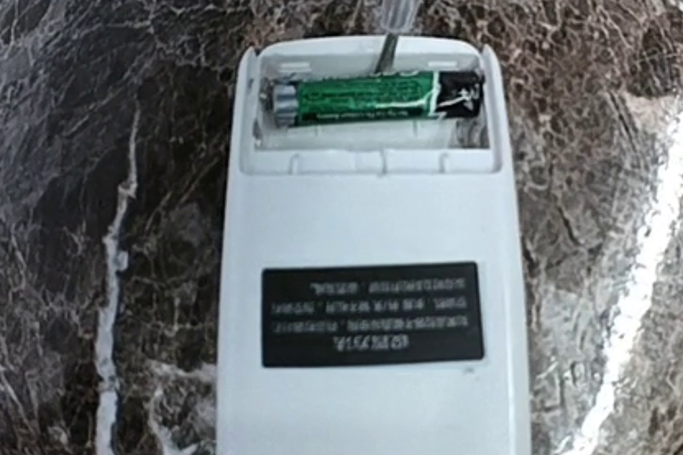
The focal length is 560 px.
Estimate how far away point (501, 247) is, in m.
0.10
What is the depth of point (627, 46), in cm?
12.2
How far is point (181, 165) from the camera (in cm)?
12.7
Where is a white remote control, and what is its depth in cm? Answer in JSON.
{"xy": [371, 449], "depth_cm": 8.4}
